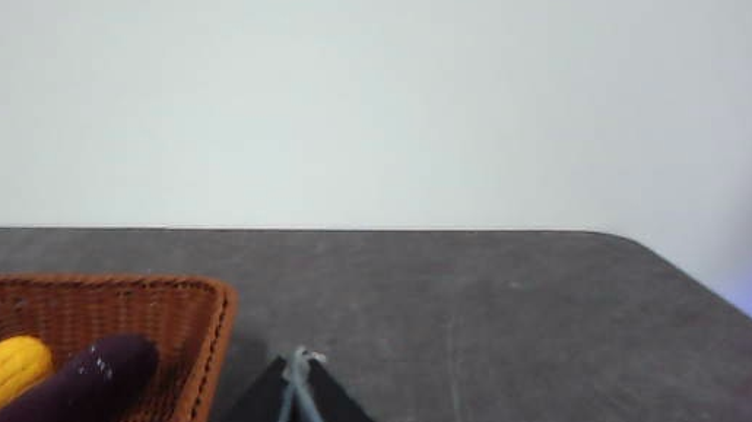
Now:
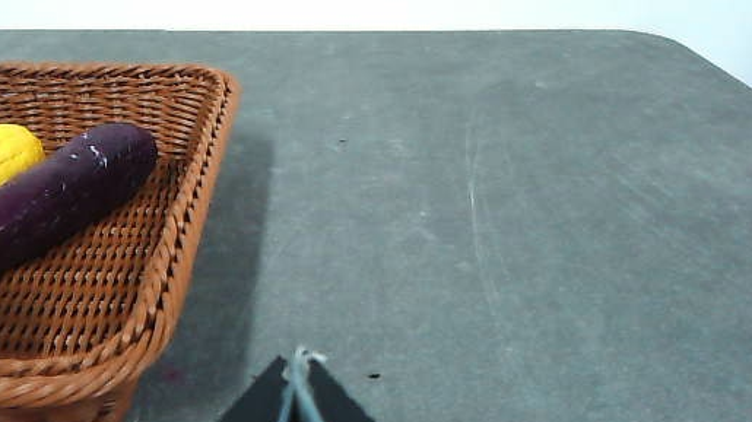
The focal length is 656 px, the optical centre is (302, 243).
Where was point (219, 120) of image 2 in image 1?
[218, 332]
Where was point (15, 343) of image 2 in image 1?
out of view
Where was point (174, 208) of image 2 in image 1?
out of view
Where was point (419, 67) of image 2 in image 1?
[403, 267]
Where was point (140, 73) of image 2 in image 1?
[147, 284]
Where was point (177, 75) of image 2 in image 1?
[180, 285]
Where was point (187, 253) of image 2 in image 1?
out of view
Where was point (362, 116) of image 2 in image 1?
[351, 315]
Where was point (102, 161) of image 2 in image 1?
[108, 373]
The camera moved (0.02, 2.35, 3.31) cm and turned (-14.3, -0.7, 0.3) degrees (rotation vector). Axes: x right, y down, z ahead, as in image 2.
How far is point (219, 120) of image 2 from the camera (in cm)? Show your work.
In image 1: (218, 332)
Lens distortion: small
Corrected for the turn = (218, 332) rotated by (14.3, 0.7, -0.3) degrees = (226, 168)
Disparity in y = 168 - 120 = 48 px
Pixels from centre = 168 - 243 = -75 px
Depth = (focal length * move down - pixels from centre * move ahead) / disparity = (656 * 2.35 - (-75) * 3.31) / 48 = (1541.6 - (-248.25)) / 48 = 1789.85 / 48 = 37.3 cm
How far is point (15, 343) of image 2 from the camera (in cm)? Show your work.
In image 1: out of view, so can't triangulate
Depth by eye ~ 29.3 cm
